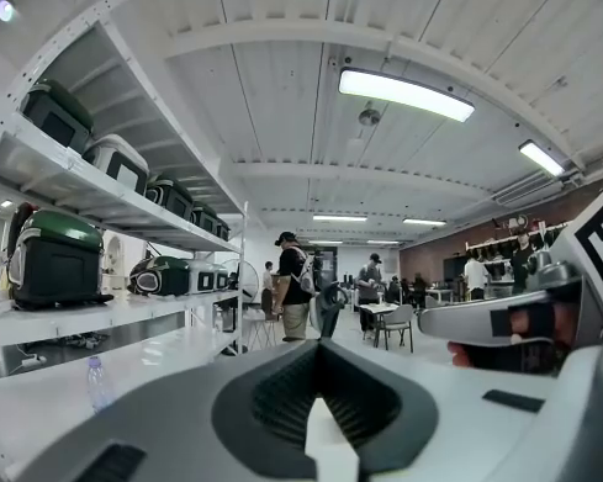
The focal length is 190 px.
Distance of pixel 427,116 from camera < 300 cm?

yes

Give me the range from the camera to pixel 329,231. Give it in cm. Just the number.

505.3

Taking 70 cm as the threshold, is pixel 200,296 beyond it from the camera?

yes

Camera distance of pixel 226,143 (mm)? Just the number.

2245

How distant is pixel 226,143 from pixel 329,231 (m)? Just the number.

3.469

